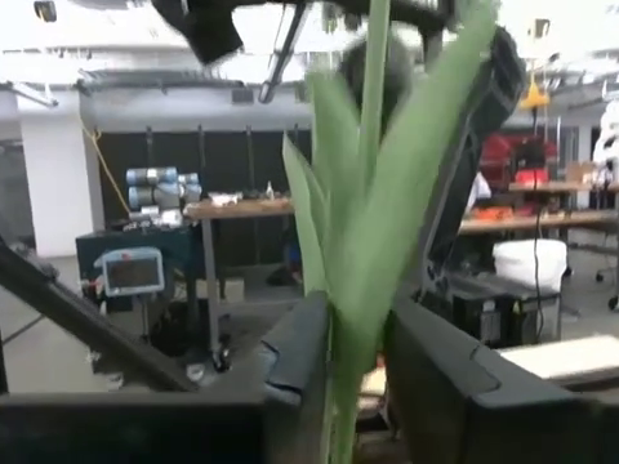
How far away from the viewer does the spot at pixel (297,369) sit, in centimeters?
~6.4 centimeters

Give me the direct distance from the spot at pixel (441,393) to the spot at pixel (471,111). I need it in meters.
~0.392 meters

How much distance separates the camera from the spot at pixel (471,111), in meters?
~0.404 meters

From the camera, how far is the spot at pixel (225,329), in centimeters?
~291.8 centimeters

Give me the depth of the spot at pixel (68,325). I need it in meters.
~0.310 meters

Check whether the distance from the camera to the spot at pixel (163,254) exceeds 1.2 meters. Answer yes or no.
yes

